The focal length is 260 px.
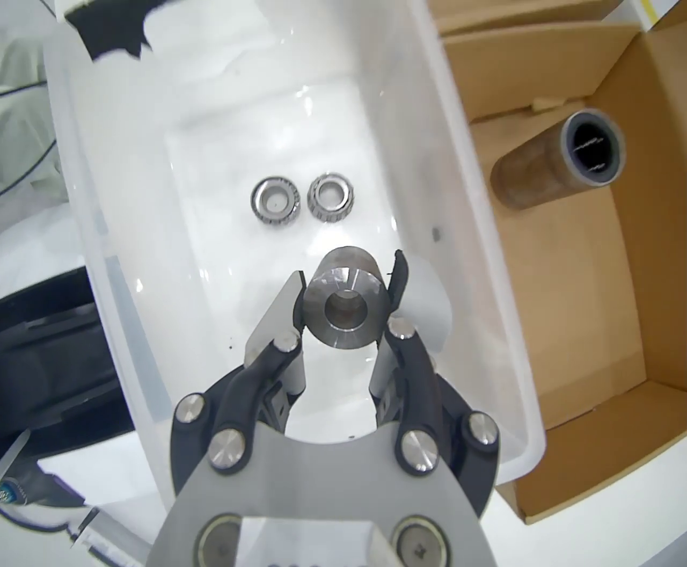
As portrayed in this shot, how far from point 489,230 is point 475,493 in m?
0.106

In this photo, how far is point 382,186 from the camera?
213 mm

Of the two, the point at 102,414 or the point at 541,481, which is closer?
the point at 541,481

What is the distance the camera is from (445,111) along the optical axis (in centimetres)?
12.1

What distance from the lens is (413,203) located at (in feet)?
0.598

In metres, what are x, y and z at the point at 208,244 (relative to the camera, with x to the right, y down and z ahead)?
(-0.106, -0.023, 0.209)

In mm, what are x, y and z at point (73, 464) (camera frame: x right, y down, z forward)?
(-467, 341, 401)

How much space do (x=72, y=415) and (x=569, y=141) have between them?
797 mm

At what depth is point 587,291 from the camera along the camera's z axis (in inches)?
8.56

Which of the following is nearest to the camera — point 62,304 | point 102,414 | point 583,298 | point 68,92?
point 68,92

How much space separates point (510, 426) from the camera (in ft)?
0.455

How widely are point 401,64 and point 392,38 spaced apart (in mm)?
17

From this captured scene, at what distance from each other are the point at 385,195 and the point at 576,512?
362 millimetres

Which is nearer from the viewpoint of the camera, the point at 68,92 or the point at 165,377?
the point at 68,92

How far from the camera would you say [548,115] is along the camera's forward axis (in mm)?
214

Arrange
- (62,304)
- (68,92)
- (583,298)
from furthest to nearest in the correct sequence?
(62,304) > (583,298) > (68,92)

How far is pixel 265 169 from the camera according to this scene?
0.211 meters

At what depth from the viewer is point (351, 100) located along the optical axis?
0.693 feet

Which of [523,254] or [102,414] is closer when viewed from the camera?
[523,254]

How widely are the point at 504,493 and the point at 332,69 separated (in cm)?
34.5

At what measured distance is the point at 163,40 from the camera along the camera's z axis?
5.41 inches

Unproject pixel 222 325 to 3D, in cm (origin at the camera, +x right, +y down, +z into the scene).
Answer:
(-9.4, 4.3, 21.0)

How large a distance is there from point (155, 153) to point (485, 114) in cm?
27.5
